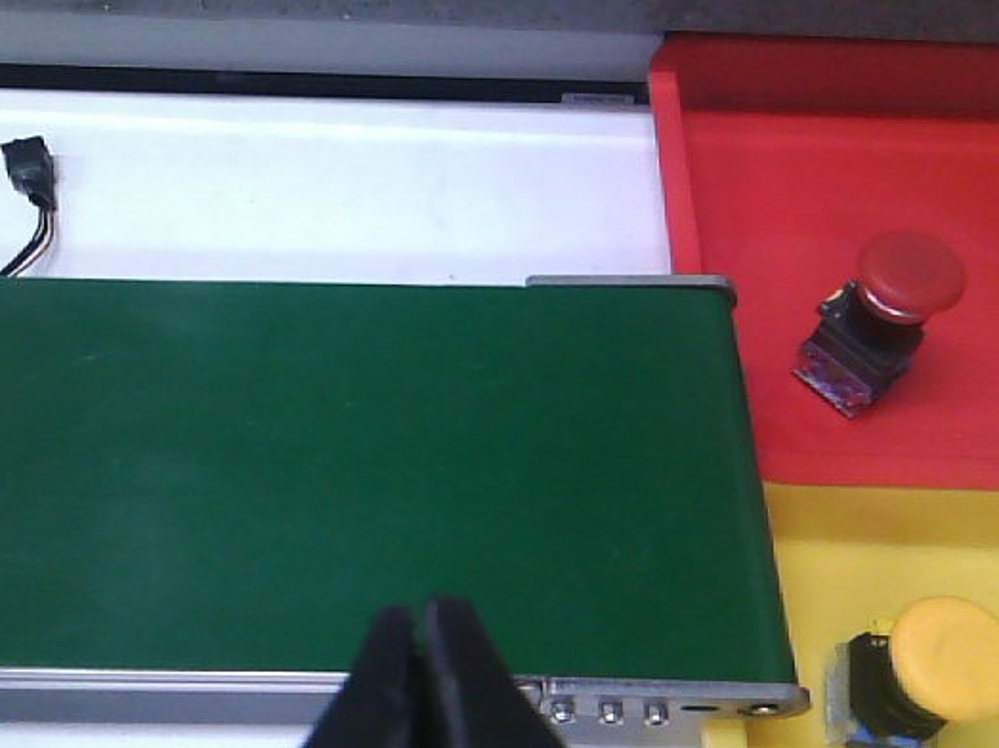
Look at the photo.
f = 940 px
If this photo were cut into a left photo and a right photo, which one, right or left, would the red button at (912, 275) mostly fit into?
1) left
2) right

2

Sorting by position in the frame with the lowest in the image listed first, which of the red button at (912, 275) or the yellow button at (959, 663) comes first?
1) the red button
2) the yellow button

2

